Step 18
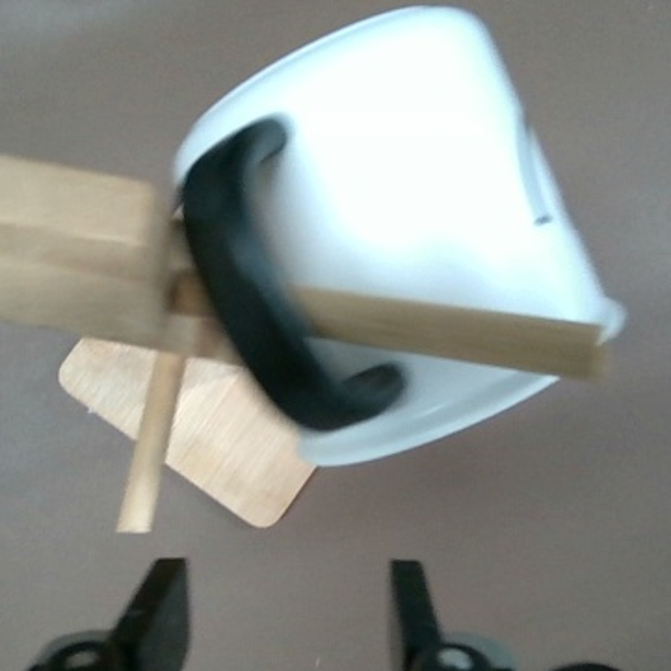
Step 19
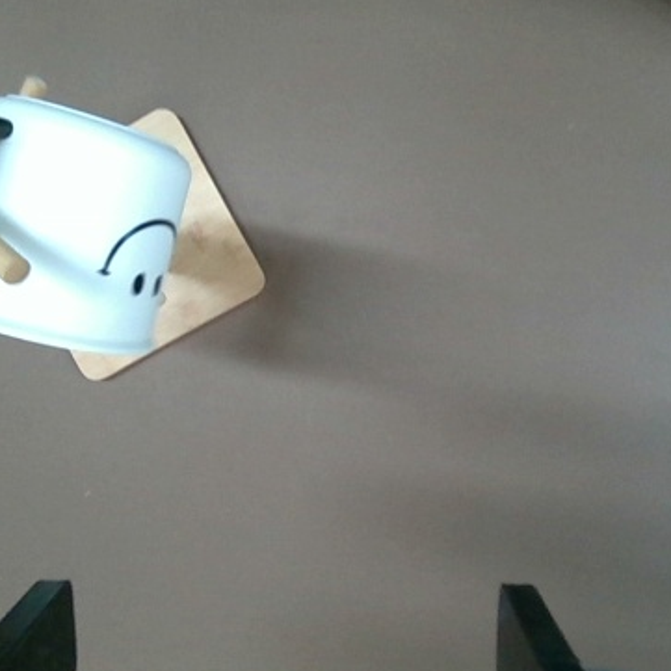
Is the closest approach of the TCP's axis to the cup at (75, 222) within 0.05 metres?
No

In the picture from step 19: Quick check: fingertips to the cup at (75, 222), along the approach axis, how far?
0.121 metres from the fingertips.

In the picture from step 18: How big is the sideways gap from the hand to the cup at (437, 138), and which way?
Approximately 0.034 metres right.

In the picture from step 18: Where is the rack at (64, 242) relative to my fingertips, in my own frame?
Go 0.031 metres left, 0.083 metres up and 0.047 metres back.

